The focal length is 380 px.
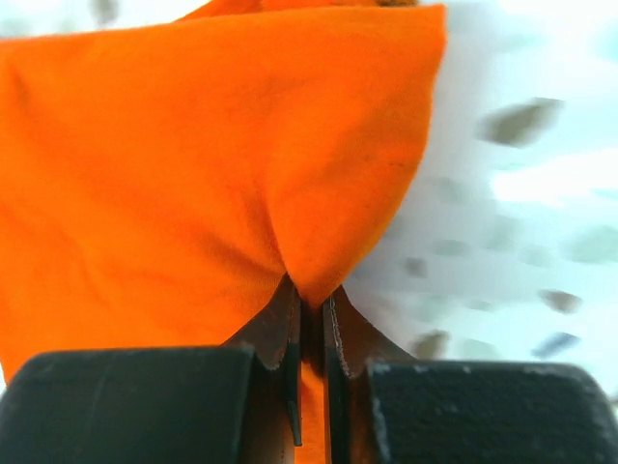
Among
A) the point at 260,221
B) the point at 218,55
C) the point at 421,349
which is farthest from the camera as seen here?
the point at 421,349

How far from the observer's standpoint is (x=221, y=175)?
0.413ft

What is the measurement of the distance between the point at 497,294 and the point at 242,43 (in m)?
0.119

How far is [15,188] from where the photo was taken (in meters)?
0.144

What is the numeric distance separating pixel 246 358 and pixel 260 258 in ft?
0.331

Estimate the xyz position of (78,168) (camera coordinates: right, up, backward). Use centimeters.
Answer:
(-8.6, 2.5, -13.5)

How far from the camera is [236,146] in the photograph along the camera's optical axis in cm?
12.0

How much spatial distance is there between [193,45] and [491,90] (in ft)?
0.285

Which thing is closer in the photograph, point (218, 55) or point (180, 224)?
point (218, 55)

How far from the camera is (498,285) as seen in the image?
0.136 metres

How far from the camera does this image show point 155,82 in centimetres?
11.4

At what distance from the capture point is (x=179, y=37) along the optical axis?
0.108m

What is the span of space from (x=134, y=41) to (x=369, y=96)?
72 millimetres

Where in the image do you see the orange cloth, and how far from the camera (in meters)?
(193, 145), 0.122 meters

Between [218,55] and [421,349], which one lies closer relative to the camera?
[218,55]

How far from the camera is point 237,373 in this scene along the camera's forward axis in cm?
3.5

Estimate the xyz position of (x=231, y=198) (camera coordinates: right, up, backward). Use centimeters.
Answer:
(-2.9, 1.3, -12.9)

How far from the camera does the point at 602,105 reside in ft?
0.344
